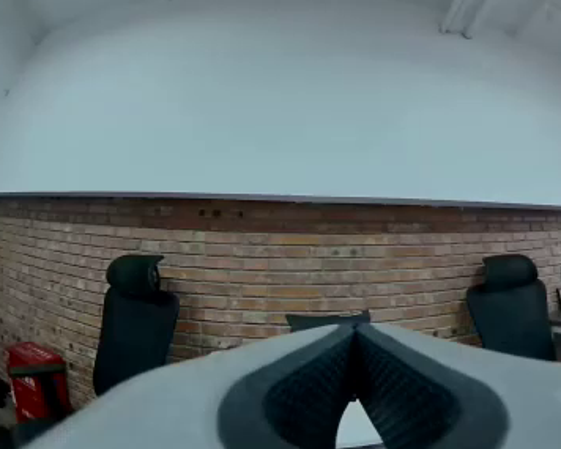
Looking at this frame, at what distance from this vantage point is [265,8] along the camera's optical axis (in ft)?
4.230

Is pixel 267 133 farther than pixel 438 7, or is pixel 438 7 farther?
pixel 438 7

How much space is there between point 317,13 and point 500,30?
1674mm

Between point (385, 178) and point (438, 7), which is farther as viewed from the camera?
point (438, 7)

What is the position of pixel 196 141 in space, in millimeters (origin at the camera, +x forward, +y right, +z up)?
(1107, -405, 380)

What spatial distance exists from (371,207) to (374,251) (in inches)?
8.52

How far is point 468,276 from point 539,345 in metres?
0.517

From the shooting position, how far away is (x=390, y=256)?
3.342ft

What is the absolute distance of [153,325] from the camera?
0.874 metres

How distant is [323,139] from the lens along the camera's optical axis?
102.9 cm

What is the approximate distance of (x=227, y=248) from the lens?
113.0cm

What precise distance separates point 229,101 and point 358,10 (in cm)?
113.8

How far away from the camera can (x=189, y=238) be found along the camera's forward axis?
116.4cm

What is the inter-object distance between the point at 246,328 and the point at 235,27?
5.508 ft

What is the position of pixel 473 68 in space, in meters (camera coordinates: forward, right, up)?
(1.030, 1.198, 1.059)

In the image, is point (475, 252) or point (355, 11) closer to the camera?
point (475, 252)

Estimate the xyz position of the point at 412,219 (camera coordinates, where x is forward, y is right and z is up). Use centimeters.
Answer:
(103.7, 63.5, 1.9)

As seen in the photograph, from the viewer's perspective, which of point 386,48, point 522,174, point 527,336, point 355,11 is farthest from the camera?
point 355,11

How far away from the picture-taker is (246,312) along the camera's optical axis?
1.057 m

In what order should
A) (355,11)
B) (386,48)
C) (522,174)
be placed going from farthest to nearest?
(355,11) → (386,48) → (522,174)

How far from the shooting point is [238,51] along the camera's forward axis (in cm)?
121.0

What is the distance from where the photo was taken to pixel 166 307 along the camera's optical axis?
0.890 m

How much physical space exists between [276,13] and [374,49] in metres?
0.698
